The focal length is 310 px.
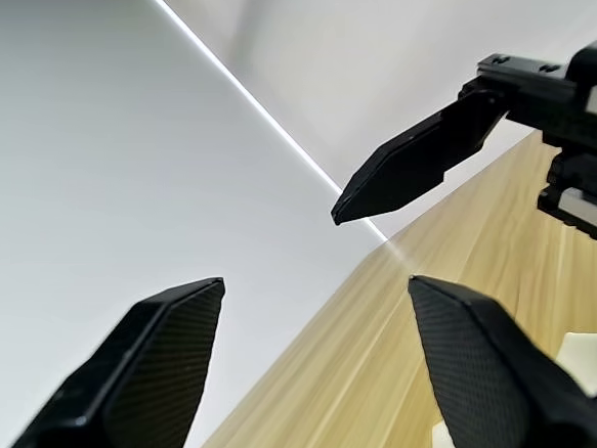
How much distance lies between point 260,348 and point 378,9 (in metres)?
0.832

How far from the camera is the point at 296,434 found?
0.358 m

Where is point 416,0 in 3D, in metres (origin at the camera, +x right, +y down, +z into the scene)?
(0.250, -0.472, 0.691)

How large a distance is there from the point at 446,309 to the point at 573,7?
0.776m

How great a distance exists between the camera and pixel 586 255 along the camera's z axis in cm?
24.3

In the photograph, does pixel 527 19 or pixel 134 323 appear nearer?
pixel 134 323

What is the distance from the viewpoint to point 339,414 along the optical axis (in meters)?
0.322

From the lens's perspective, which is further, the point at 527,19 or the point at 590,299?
the point at 527,19

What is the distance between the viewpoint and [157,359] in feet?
0.203

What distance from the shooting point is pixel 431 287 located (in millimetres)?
82

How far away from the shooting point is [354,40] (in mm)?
797

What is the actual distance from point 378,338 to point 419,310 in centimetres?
35.5

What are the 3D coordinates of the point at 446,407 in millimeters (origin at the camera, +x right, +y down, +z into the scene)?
(37, 45, 72)

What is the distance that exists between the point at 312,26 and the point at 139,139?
53.7cm

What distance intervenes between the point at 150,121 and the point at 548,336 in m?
0.959

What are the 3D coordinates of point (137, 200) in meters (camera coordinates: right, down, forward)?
(-0.390, -0.054, 0.773)

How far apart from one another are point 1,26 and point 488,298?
1.219 metres

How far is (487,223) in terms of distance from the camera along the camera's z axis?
44.6cm

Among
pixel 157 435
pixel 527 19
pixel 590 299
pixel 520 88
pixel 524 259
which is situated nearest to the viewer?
pixel 157 435

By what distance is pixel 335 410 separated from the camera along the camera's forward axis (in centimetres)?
33.3

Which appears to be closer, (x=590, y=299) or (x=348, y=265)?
(x=590, y=299)

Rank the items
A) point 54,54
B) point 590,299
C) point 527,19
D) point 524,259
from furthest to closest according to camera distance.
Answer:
point 54,54 → point 527,19 → point 524,259 → point 590,299

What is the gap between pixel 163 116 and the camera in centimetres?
90.8
